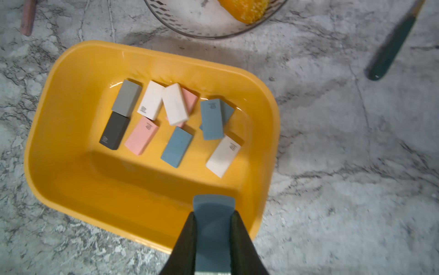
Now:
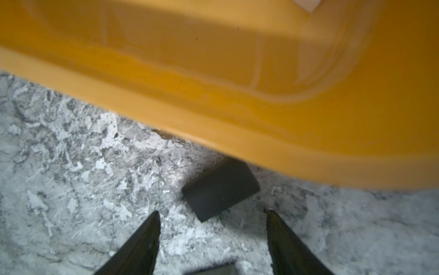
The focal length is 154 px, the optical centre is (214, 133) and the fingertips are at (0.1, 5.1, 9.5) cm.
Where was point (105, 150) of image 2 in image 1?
[122, 239]
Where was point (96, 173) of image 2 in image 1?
[114, 255]
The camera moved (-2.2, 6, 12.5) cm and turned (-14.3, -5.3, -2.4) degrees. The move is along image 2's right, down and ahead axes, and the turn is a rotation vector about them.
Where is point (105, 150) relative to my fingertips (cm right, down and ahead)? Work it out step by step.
In image 1: (122, 239)
Lens distortion: small
Without the rotation = (122, 239) rotated by (14.3, 5.3, 2.4) degrees = (147, 184)
Disparity in x = 147 - 105 = 42 px
Pixels from centre = 147 - 214 = -67 px
Depth = (focal length * move right - pixels from centre * move ahead) / disparity = (154 * (-2.2) - (-67) * 12.5) / 42 = (-338.8 - (-837.5)) / 42 = 498.7 / 42 = 11.9 cm
Right of the camera = (x - centre x) * depth / focal length = (105 - 214) * 11.9 / 154 = -8.4 cm
Down from the camera = (y - centre y) * depth / focal length = (150 - 133) * 11.9 / 154 = 1.3 cm
Offset = (right, down, depth) - fingertips = (-8.4, 1.3, 11.9) - (0.1, 5.1, 9.5) = (-8.5, -3.8, 2.4) cm
Between the fingers? no
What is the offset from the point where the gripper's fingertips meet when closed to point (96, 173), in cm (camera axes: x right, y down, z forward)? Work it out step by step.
In image 1: (114, 255)
Lens distortion: small
Without the rotation = (114, 255) rotated by (14.3, 5.3, 2.4) degrees = (142, 195)
Disparity in x = 142 - 96 = 46 px
Pixels from centre = 142 - 214 = -72 px
Depth = (focal length * move right - pixels from centre * move ahead) / disparity = (154 * (-2.2) - (-72) * 12.5) / 46 = (-338.8 - (-900)) / 46 = 561.2 / 46 = 12.2 cm
Right of the camera ~ -9.4 cm
Down from the camera ~ 2.9 cm
Offset = (right, down, depth) - fingertips = (-9.4, 2.9, 12.2) - (0.1, 5.1, 9.5) = (-9.5, -2.2, 2.7) cm
Between the fingers? no
